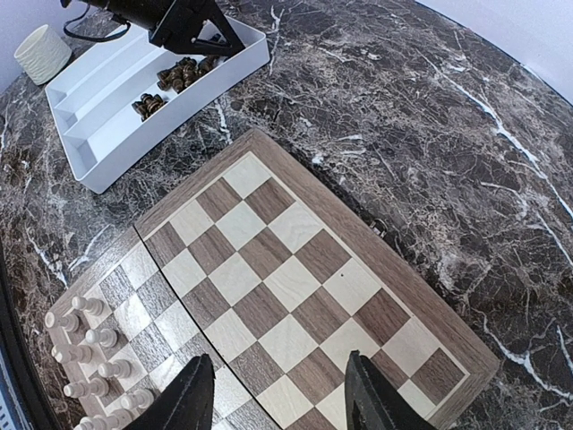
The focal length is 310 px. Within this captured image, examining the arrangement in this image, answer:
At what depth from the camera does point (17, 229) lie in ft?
1.028

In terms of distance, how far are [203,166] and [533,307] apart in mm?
320

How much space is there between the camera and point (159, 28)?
227mm

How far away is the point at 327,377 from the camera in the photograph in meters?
0.185

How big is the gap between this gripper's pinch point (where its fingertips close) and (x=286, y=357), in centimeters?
11.0

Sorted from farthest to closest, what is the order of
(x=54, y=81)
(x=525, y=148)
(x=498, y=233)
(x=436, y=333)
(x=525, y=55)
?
(x=54, y=81) > (x=525, y=55) > (x=525, y=148) > (x=498, y=233) > (x=436, y=333)

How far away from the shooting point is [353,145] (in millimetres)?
279

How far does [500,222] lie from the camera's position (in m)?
0.227

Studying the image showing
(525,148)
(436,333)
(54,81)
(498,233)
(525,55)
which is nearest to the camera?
(436,333)

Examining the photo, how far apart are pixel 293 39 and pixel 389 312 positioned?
0.339 metres

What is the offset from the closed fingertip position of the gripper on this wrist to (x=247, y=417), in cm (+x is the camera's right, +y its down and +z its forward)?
(-2.2, 8.7, 8.7)

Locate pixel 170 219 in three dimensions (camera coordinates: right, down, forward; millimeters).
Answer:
(-91, 4, 249)

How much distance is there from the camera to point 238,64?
318 mm

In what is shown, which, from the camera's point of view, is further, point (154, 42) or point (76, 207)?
point (76, 207)

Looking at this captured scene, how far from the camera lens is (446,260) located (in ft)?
0.738

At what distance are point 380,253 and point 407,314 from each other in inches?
1.93

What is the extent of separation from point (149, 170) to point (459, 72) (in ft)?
1.240

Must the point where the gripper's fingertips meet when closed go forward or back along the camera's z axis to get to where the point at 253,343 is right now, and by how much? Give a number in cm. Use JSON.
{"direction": "forward", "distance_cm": 10.7}

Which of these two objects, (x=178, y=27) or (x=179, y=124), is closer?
(x=178, y=27)

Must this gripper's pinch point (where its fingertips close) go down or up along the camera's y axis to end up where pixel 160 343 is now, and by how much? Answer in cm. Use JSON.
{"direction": "down", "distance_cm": 4.6}

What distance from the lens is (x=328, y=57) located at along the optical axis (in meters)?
0.331

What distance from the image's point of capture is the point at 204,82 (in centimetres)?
30.5

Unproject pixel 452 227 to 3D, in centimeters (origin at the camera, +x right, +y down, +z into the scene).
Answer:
(14.9, 1.1, 23.4)

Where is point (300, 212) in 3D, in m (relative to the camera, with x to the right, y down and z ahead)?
(0.017, -0.002, 0.234)

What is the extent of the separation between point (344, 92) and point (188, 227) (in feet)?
0.691

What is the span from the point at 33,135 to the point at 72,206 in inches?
8.51

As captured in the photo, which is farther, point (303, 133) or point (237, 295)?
point (303, 133)
